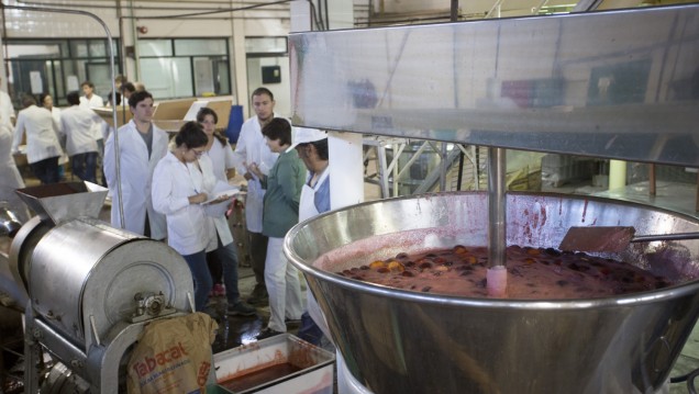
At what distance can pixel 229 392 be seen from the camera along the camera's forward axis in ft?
8.68

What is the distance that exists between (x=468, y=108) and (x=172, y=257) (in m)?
1.89

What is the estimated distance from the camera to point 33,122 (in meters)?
7.90

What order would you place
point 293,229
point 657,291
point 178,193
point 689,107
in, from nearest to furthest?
point 689,107
point 657,291
point 293,229
point 178,193

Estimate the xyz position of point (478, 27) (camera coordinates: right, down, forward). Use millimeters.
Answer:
(170, -223, 908)

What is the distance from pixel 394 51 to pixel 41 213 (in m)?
2.50

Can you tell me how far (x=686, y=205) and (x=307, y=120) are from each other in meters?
5.57

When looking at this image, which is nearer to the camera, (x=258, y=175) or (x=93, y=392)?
(x=93, y=392)

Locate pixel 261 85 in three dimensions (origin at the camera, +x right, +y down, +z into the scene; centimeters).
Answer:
(-177, -224, 1378)

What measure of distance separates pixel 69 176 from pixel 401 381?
9.57 meters

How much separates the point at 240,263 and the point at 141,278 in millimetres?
3110

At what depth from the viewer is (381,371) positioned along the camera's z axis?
1087mm

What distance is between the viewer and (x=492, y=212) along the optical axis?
1180mm

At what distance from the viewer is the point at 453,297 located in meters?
0.90

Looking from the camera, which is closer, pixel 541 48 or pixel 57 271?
pixel 541 48

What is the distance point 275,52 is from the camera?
45.3 feet

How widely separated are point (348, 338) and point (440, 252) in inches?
20.3

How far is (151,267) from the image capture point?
101 inches

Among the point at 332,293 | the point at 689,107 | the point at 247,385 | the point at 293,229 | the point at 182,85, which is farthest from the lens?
the point at 182,85

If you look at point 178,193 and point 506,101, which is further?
point 178,193

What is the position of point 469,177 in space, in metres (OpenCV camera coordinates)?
(1.23, -0.20, 7.04)

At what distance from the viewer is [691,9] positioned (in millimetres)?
730

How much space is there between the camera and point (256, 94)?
15.8 feet
